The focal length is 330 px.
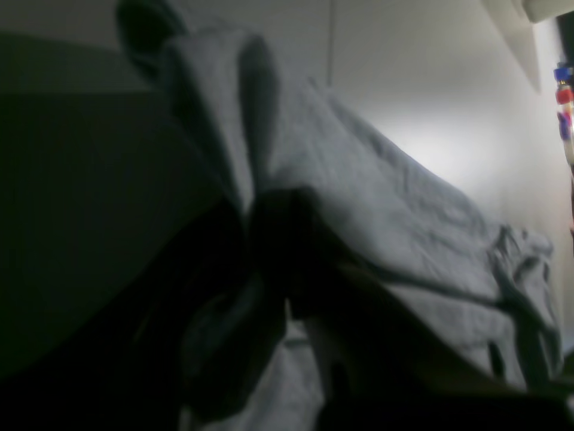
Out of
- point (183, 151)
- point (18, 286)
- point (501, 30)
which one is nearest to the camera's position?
point (18, 286)

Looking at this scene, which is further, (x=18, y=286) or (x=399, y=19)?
(x=399, y=19)

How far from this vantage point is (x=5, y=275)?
0.340 feet

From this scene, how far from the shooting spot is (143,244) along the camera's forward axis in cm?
13.7

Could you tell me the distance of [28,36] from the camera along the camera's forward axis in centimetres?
11.8

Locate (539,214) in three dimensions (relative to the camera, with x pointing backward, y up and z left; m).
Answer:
(-0.611, 0.001, -0.450)

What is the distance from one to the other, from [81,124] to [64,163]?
0.018 meters

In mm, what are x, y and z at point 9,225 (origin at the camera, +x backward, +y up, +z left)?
(-106, -3, 97)

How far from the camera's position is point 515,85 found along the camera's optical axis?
24.16 inches

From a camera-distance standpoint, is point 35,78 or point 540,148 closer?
point 35,78

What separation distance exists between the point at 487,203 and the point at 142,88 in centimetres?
42.5

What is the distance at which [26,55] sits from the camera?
0.116 metres

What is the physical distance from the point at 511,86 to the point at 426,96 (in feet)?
1.173

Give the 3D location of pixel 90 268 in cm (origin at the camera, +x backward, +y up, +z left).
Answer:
(-12.2, -2.1, 7.7)

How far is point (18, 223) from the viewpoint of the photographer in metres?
0.108

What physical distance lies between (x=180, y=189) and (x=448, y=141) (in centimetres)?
32.3

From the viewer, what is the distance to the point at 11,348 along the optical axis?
102 millimetres

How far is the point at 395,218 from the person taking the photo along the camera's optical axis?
0.898 feet

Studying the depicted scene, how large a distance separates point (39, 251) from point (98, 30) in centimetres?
9.8

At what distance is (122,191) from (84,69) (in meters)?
0.053

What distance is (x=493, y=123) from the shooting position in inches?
19.61

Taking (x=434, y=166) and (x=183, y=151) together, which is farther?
(x=434, y=166)

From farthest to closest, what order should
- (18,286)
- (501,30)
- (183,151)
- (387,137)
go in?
1. (501,30)
2. (387,137)
3. (183,151)
4. (18,286)
